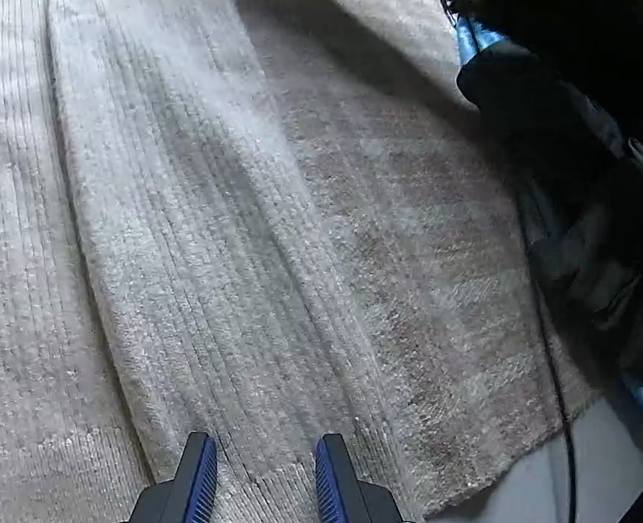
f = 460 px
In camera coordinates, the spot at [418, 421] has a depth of 157 mm.
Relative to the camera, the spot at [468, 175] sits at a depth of 233 mm.
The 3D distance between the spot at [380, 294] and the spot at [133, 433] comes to 102 mm.
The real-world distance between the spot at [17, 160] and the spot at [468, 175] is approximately 208 mm.
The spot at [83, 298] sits 125 mm from the camera.
